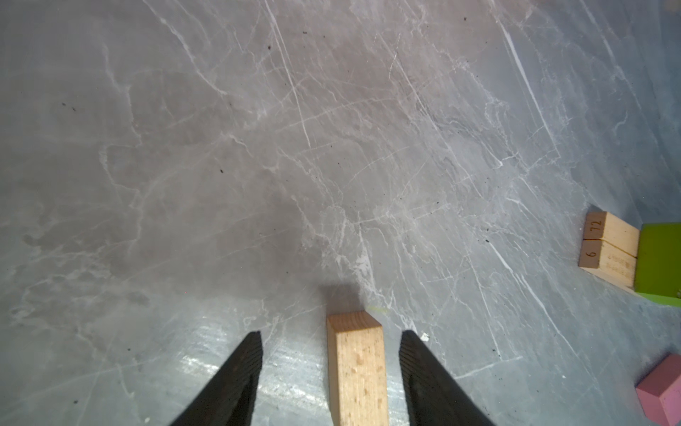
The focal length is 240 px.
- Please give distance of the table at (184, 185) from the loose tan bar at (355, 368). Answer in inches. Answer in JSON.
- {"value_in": 5.9}
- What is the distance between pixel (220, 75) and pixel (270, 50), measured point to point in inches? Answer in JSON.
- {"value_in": 1.6}
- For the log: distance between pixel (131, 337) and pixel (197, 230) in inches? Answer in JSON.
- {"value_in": 2.6}
